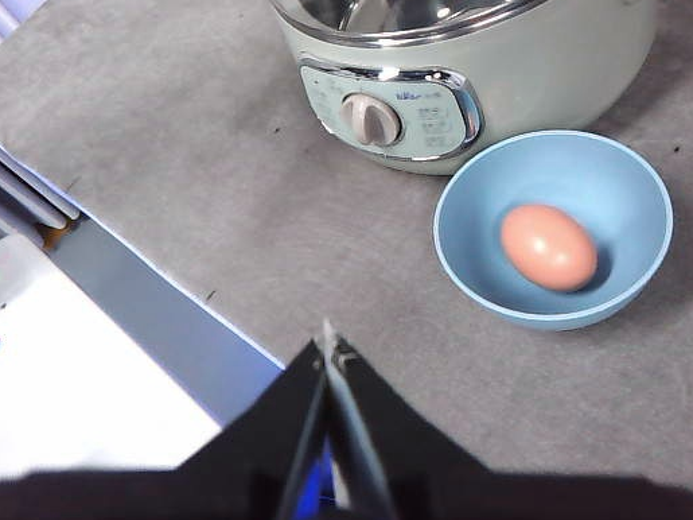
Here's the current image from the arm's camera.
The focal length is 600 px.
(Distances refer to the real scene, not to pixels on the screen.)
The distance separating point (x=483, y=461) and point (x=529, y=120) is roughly 19.5cm.
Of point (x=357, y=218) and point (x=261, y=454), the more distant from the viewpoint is point (x=357, y=218).
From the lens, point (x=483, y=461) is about 33.2cm away.
